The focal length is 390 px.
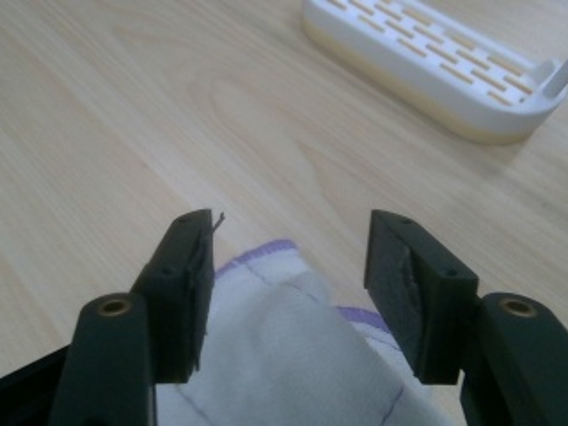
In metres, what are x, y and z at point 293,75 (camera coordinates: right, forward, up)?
(0.006, 0.245, 0.087)

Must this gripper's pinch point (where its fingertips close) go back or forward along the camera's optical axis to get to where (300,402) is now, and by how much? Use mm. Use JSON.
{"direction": "forward", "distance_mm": 35}

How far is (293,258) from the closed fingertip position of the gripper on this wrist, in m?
0.07

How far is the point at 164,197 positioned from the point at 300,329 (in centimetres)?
9.6

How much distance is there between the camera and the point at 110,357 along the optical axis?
0.175 ft

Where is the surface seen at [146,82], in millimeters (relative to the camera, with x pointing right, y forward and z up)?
(-87, 236, 82)

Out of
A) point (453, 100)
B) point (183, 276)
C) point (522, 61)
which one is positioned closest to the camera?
point (183, 276)

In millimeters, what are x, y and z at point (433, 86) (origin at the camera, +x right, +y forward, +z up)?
(82, 218, 70)

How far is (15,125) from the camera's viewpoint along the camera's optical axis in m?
0.21

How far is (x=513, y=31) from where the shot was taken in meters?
0.28

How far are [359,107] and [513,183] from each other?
0.305ft

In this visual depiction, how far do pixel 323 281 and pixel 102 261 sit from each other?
106 mm

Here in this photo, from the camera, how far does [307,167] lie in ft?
0.69

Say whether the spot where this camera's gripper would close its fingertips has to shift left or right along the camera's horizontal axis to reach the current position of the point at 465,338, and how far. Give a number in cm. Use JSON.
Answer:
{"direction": "right", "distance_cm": 3.4}

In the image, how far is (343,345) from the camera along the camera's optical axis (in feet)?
0.52

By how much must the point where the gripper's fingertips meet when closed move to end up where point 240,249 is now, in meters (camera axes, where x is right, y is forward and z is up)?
(-0.021, 0.073, -0.011)

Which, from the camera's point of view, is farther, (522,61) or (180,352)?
(522,61)

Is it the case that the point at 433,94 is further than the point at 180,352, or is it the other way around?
the point at 433,94

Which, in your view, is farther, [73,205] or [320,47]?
[320,47]

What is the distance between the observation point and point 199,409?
14.9cm

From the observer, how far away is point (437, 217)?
20.1 cm

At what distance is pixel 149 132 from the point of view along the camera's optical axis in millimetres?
217

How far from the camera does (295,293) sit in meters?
0.17

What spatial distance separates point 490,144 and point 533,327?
18.8 centimetres

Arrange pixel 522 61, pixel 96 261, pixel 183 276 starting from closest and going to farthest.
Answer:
pixel 183 276
pixel 96 261
pixel 522 61

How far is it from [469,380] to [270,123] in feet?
0.59

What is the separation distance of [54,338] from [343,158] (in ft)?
0.55
